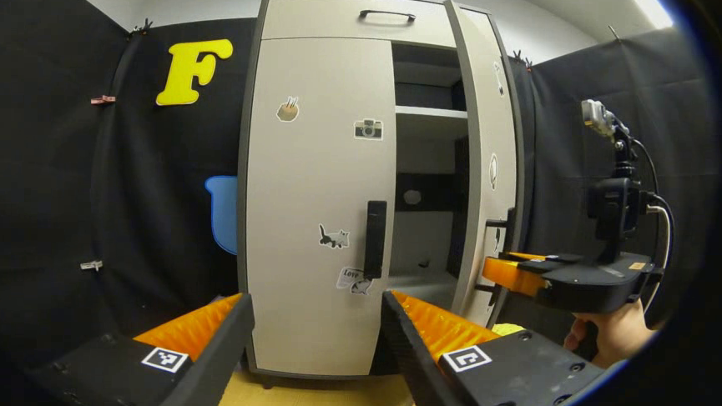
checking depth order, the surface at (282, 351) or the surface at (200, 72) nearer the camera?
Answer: The surface at (282, 351).
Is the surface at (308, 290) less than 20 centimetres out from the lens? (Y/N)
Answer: N.
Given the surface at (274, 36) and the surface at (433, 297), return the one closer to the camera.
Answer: The surface at (274, 36).
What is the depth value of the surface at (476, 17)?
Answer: 44.1 centimetres.
